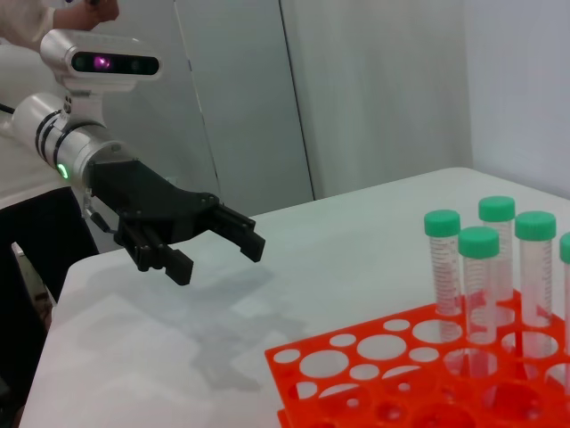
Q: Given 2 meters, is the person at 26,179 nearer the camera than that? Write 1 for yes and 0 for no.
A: 1
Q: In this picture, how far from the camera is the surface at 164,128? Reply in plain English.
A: It's 1.820 meters away.
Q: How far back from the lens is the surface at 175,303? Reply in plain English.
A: I'd say 0.550 meters.
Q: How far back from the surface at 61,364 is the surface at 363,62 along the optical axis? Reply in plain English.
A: Depth difference is 0.784 meters.
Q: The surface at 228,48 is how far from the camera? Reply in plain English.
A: Its depth is about 1.759 meters.
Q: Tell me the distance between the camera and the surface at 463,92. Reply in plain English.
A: I'd estimate 0.916 meters.
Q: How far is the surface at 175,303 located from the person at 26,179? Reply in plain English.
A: Straight line: 0.818 meters.
